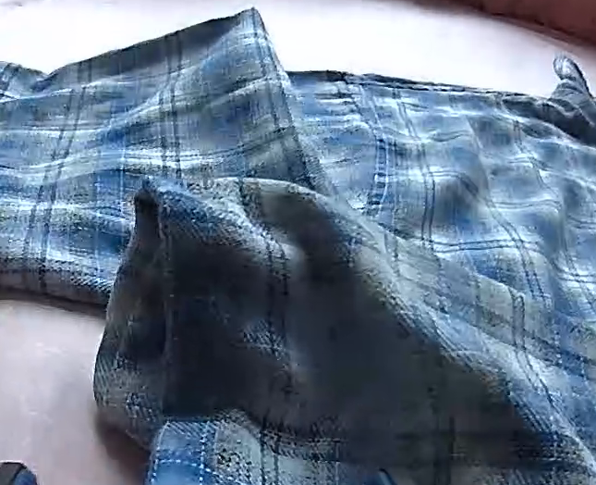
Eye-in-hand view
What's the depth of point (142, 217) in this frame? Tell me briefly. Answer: Measured from the camera, point (142, 217) is 5.5 inches away.
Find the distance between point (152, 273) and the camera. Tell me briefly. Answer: Point (152, 273) is at a depth of 5.4 inches.
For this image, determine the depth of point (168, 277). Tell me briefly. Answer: Relative to the camera, point (168, 277) sits at a depth of 5.2 inches.
